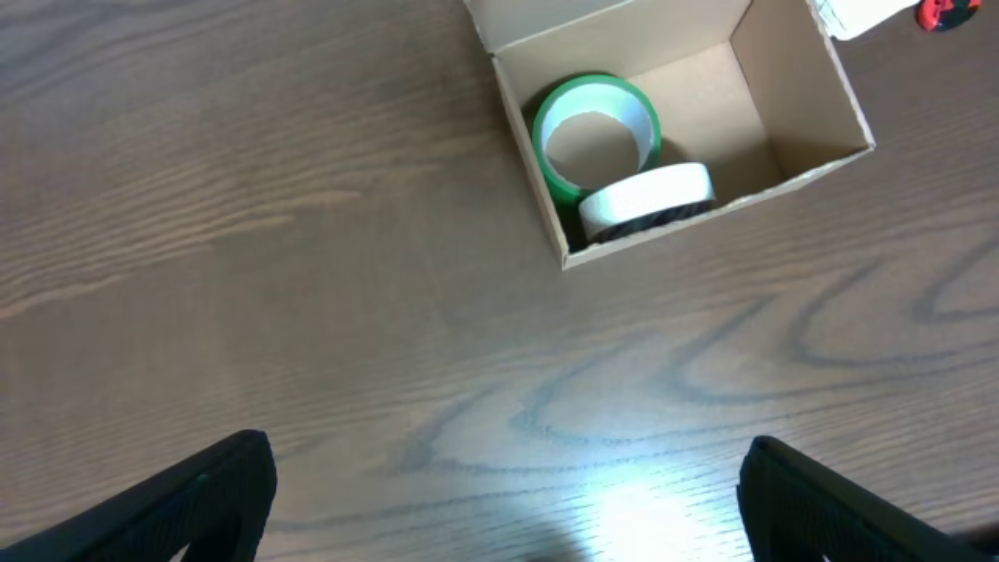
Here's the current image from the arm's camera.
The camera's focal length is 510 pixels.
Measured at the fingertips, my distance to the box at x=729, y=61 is 16.2 inches.
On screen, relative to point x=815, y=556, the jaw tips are higher.
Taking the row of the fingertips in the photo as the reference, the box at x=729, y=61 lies above it.
